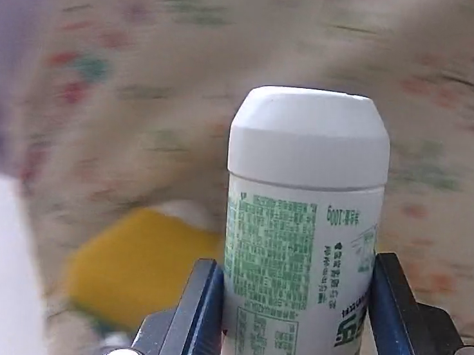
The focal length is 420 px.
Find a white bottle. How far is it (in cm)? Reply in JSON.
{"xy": [306, 222], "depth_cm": 8.7}
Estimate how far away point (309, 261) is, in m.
0.088
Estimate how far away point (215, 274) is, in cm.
10.2
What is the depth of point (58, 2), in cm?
18.9
